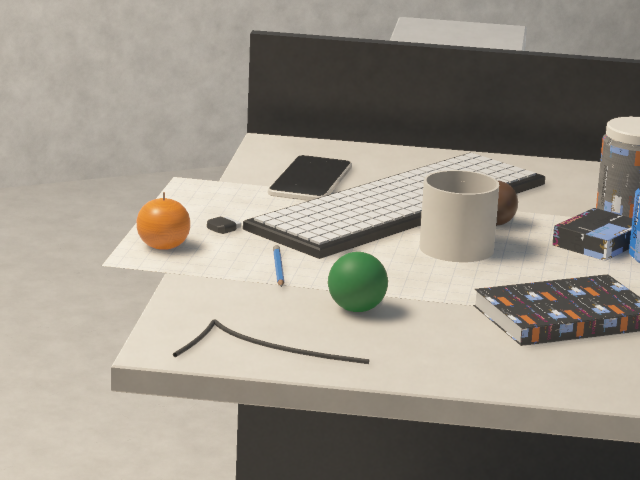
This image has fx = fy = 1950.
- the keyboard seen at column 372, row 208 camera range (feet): 8.0
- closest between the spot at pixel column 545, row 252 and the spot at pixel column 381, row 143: spot at pixel column 545, row 252
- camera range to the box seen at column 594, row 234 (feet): 7.7
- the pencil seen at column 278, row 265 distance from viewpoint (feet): 7.4
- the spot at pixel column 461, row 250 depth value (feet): 7.6
